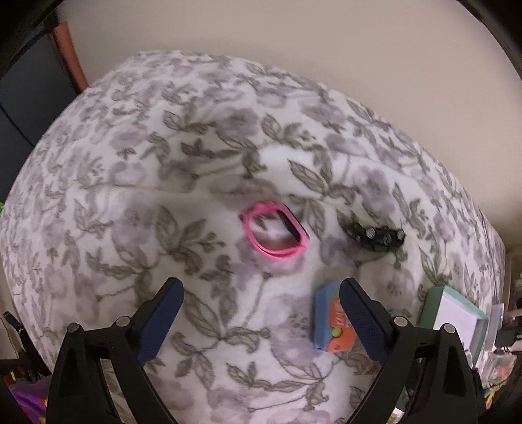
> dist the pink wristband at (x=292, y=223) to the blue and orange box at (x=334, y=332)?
approx. 4.5 inches
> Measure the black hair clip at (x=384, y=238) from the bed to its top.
approx. 1.3 inches
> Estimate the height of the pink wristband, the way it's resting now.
approx. 0.7 inches
